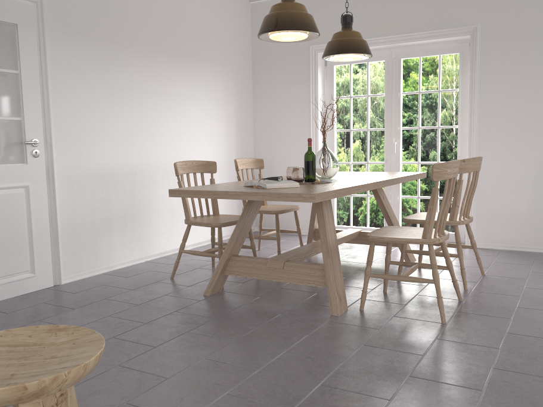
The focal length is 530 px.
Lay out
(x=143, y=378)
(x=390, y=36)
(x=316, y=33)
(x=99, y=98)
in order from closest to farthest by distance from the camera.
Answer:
1. (x=143, y=378)
2. (x=316, y=33)
3. (x=99, y=98)
4. (x=390, y=36)

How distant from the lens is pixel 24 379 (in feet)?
4.01

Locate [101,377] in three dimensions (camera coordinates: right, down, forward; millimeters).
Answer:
(-750, 766, 2326)

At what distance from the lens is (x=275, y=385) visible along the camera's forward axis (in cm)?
221

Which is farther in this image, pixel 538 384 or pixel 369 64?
pixel 369 64

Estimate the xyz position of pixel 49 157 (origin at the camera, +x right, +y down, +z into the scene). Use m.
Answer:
(-1.61, -0.33, 3.86)

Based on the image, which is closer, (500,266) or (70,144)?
(70,144)

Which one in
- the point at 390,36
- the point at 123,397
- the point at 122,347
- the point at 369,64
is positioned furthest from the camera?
the point at 369,64

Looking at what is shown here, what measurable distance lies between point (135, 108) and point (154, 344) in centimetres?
249

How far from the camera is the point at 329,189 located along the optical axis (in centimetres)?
300

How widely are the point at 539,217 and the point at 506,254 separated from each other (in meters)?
0.45

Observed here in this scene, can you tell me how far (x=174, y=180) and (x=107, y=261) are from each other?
1.06m

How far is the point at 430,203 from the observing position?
9.75ft

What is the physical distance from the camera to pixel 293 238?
576 centimetres

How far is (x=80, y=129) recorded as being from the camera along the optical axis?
161 inches

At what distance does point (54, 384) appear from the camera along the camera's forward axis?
123 centimetres

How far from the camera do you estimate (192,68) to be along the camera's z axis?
17.1 feet

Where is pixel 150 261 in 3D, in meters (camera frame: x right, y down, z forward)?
(-1.08, 0.52, 4.71)

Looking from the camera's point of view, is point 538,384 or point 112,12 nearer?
point 538,384

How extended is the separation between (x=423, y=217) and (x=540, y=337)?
1397mm

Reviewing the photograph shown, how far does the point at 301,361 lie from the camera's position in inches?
96.5

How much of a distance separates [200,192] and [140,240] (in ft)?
5.74

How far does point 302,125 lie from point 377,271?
7.42ft
